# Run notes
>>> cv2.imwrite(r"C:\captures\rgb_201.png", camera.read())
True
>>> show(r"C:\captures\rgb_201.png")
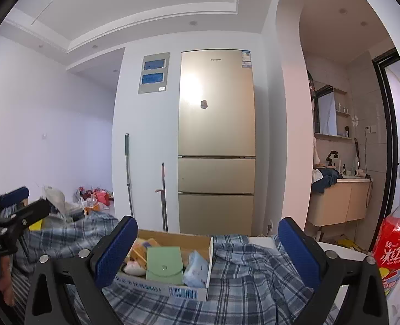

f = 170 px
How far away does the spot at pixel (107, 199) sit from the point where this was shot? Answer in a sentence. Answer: From the lens, the spot at pixel (107, 199) is about 2.79 meters away.
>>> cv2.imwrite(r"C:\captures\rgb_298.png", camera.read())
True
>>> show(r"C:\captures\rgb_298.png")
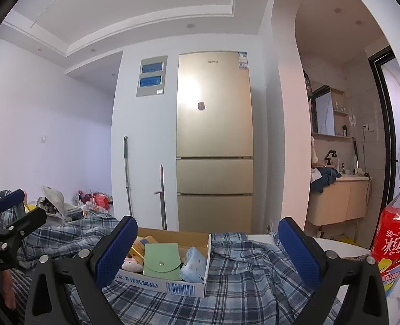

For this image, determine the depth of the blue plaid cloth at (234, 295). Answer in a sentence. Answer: Relative to the camera, the blue plaid cloth at (234, 295) sits at a depth of 0.22 meters.
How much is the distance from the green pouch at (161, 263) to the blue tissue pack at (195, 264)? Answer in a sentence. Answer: The real-world distance between the green pouch at (161, 263) and the blue tissue pack at (195, 264) is approximately 0.07 meters.
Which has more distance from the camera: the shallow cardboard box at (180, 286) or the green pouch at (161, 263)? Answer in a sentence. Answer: Given the green pouch at (161, 263) and the shallow cardboard box at (180, 286), the farther one from the lens is the green pouch.
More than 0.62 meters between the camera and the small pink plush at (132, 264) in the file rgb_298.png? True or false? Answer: false
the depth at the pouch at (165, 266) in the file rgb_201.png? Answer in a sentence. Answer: Along the camera's viewing axis, the pouch at (165, 266) in the file rgb_201.png is 0.27 meters out.
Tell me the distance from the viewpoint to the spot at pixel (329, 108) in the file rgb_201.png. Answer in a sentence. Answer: In camera coordinates, the spot at pixel (329, 108) in the file rgb_201.png has a depth of 1.47 meters.
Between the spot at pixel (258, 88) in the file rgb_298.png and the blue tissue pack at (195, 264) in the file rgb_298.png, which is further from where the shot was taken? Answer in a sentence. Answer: Of the blue tissue pack at (195, 264) in the file rgb_298.png and the spot at pixel (258, 88) in the file rgb_298.png, the one sitting further away is the spot at pixel (258, 88) in the file rgb_298.png.
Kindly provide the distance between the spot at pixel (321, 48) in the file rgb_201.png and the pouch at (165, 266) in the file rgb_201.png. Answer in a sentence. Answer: A straight line from the spot at pixel (321, 48) in the file rgb_201.png to the pouch at (165, 266) in the file rgb_201.png would be 2.35 meters long.
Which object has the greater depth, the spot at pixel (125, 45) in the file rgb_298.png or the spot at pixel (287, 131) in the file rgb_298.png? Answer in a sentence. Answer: In terms of distance to the camera, between the spot at pixel (125, 45) in the file rgb_298.png and the spot at pixel (287, 131) in the file rgb_298.png the larger belongs to the spot at pixel (125, 45) in the file rgb_298.png.
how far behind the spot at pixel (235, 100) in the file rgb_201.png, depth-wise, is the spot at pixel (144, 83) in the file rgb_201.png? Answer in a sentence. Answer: Relative to the camera, the spot at pixel (144, 83) in the file rgb_201.png is deeper than the spot at pixel (235, 100) in the file rgb_201.png by 0.60 meters.
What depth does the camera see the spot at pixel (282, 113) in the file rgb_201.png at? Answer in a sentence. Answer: Seen from the camera, the spot at pixel (282, 113) in the file rgb_201.png lies at a depth of 1.19 meters.
